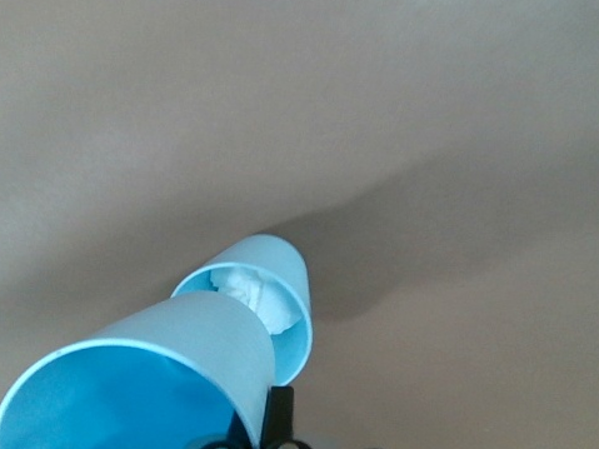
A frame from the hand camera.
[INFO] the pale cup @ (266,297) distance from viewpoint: 26.5 cm.
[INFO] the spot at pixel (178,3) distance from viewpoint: 28.1 cm.
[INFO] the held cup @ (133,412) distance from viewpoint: 18.2 cm.
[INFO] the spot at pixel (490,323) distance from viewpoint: 31.6 cm.
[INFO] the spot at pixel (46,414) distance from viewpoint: 15.0 cm.
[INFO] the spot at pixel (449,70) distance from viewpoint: 27.6 cm.
